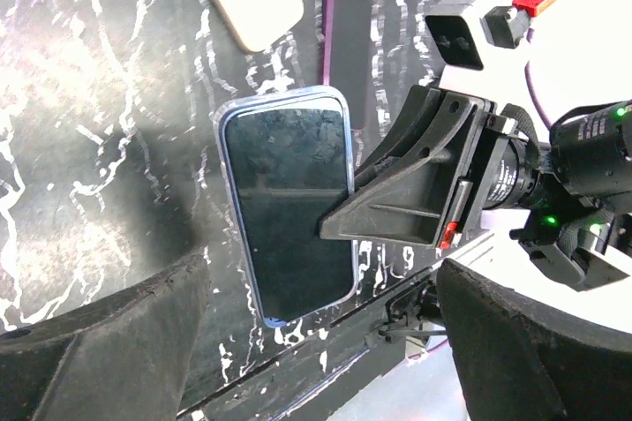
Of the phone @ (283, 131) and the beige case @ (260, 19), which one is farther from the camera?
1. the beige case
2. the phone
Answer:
1.
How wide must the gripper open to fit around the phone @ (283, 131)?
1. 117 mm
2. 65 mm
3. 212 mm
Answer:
2.
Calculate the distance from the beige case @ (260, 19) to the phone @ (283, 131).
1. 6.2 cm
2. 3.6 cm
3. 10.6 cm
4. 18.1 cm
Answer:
4.
